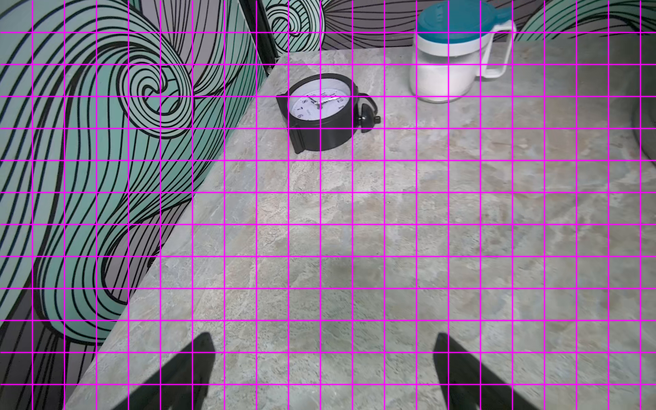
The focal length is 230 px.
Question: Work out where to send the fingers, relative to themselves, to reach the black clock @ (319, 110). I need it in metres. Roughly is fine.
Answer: 0.00 m left, 0.06 m up, 0.26 m forward.

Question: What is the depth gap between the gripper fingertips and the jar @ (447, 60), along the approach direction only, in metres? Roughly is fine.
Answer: ~0.26 m.

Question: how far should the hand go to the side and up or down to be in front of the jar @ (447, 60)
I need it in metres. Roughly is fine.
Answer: 0.15 m right, 0.11 m up.

